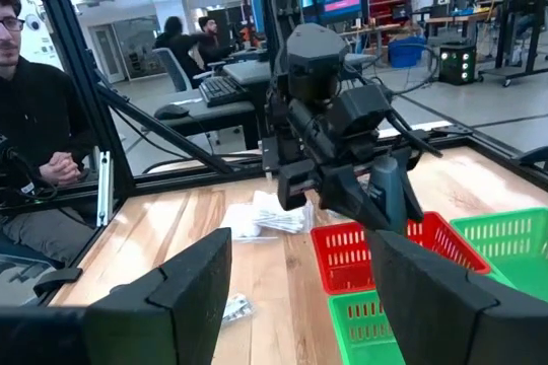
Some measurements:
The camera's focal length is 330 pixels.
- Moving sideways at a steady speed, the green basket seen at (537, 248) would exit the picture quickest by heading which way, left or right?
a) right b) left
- a)
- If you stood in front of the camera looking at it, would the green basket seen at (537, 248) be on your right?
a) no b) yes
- a)
